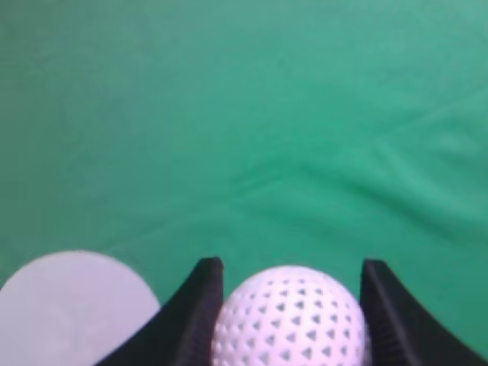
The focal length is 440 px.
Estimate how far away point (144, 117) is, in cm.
28.9
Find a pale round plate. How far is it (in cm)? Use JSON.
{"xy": [62, 325], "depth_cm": 29.7}
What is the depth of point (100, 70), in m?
0.294
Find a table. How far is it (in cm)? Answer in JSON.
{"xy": [315, 115], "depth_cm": 27.0}
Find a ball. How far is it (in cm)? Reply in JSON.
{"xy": [289, 343], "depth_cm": 9.1}
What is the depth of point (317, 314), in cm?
9.4
